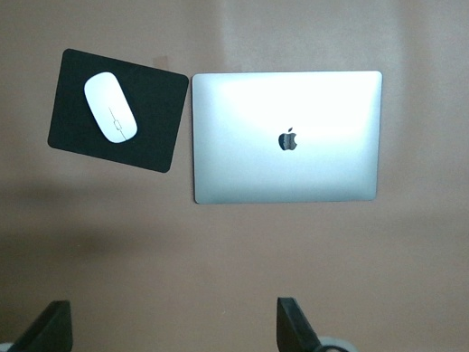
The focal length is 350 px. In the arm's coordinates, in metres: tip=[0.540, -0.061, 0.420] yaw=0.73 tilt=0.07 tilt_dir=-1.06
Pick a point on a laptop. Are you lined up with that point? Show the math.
Laptop: pixel (280, 136)
Going straight down, the gripper lands at: (196, 170)
Gap right in the picture: about 0.138 m
Gap up in the picture: about 0.055 m
Picture right, in the arm's axes = (cos(yaw), sin(yaw)) = (cos(0.73), sin(0.73)) = (0.745, 0.667)
Picture up, in the arm's axes = (-sin(yaw), cos(yaw)) = (-0.667, 0.745)
Move = gap right * picture right + gap up * picture up = 0.138 * (0.745, 0.667) + 0.055 * (-0.667, 0.745) = (0.066, 0.133) m
Goal = tip + move = (0.540, -0.061) + (0.066, 0.133) = (0.606, 0.072) m
Distance to move = sqrt(0.066^2 + 0.133^2) = 0.148 m
Lined up (within 0.02 m)? 0.148 >= 0.02, so no
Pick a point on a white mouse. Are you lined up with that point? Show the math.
White mouse: pixel (111, 111)
Going straight down, the gripper lands at: (196, 170)
Gap right in the picture: about -0.132 m
Gap up in the picture: about 0.098 m
Picture right, in the arm's axes = (cos(yaw), sin(yaw)) = (cos(0.73), sin(0.73)) = (0.745, 0.667)
Picture up, in the arm's axes = (-sin(yaw), cos(yaw)) = (-0.667, 0.745)
Move = gap right * picture right + gap up * picture up = -0.132 * (0.745, 0.667) + 0.098 * (-0.667, 0.745) = (-0.164, -0.015) m
Goal = tip + move = (0.540, -0.061) + (-0.164, -0.015) = (0.376, -0.076) m
Distance to move = sqrt((-0.164)^2 + (-0.015)^2) = 0.165 m
Lined up (within 0.02 m)? 0.165 >= 0.02, so no
